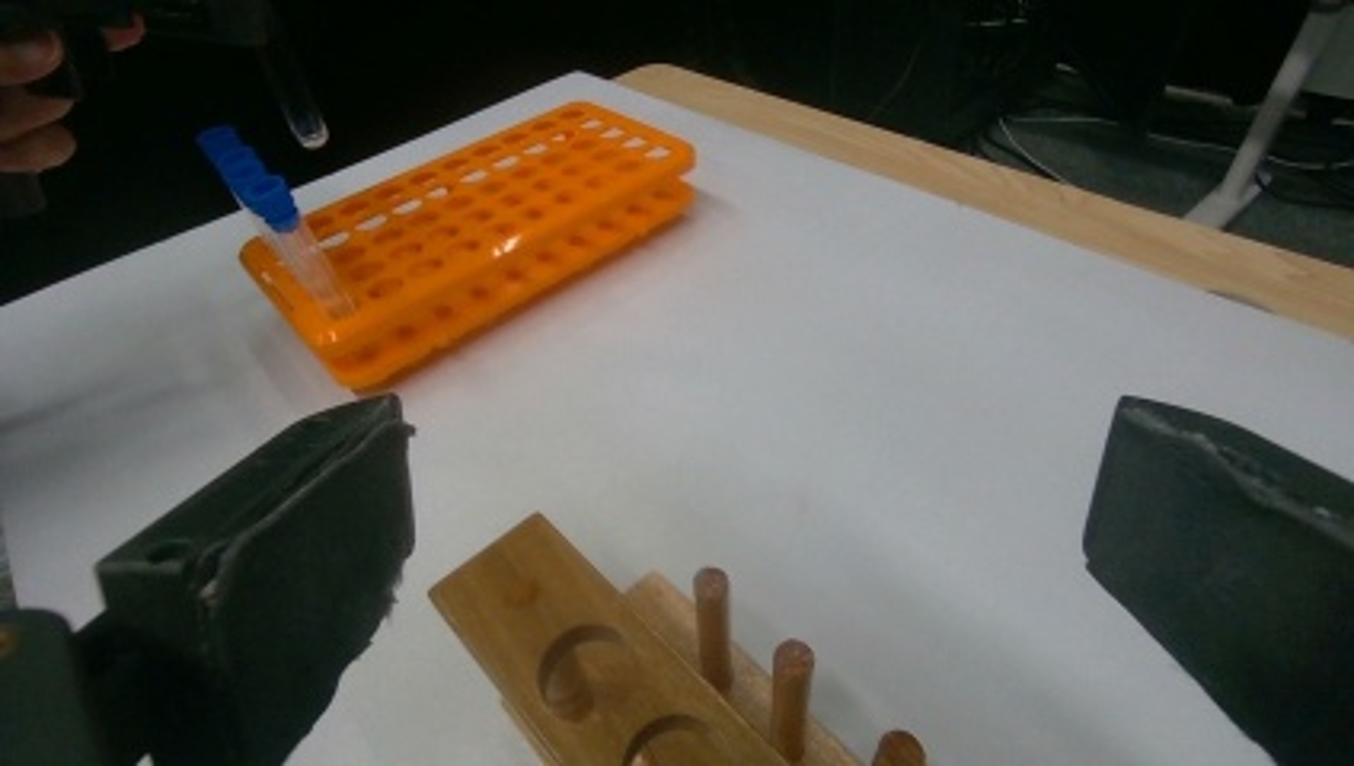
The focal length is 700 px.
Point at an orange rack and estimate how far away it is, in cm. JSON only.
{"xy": [467, 234], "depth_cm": 37.0}
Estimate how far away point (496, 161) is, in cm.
43.3
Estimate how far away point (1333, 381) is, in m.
0.30
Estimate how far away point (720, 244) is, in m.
0.42
